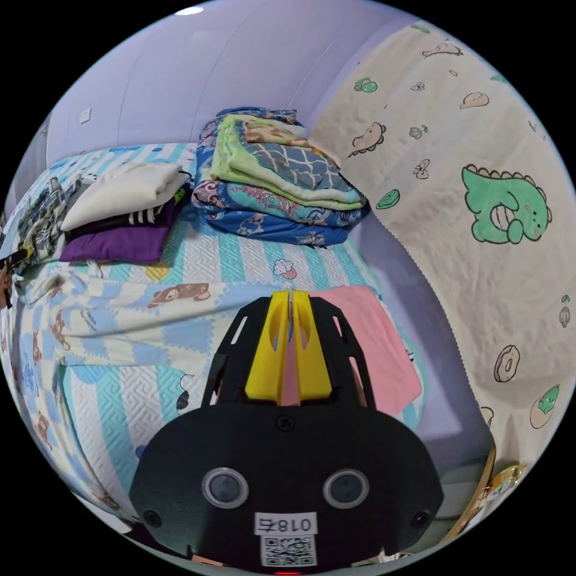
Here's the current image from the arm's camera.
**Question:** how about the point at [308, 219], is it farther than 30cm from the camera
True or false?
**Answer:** True

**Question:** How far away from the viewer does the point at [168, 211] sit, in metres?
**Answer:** Approx. 0.332m

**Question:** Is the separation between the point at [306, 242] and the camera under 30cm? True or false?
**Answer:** False

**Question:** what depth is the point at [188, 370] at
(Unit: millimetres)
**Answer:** Approx. 276mm

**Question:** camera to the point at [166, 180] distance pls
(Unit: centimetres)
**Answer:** Approx. 26.9cm

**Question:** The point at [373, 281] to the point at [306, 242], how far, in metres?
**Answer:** Approx. 0.288m

